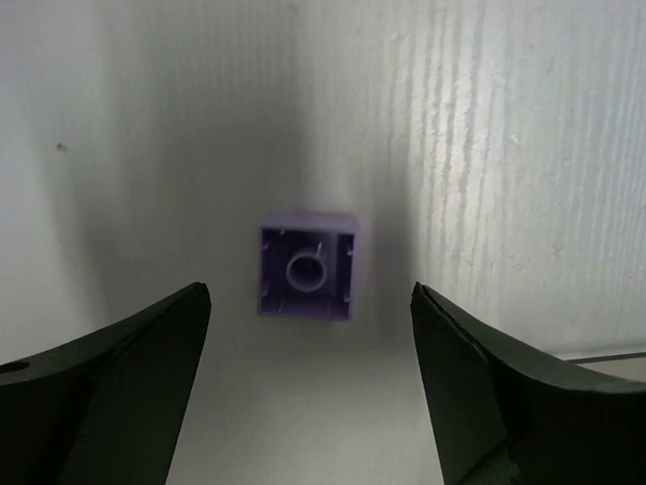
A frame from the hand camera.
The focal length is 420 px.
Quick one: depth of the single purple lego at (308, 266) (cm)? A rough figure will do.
~14 centimeters

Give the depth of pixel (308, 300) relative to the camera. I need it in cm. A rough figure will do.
~14 centimeters

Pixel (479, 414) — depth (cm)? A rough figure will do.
~8 centimeters

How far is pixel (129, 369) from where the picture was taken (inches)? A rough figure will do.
~4 inches

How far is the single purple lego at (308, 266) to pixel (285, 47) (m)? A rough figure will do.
~0.07 meters

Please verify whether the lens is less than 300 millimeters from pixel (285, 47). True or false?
True

